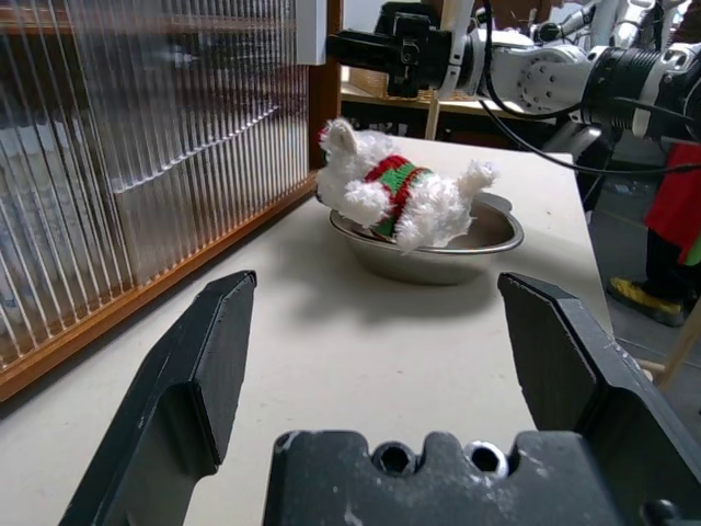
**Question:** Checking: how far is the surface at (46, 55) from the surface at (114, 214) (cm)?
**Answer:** About 8.2cm.

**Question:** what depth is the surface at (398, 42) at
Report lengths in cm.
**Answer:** About 35.9cm.

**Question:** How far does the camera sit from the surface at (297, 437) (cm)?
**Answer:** About 6.1cm.

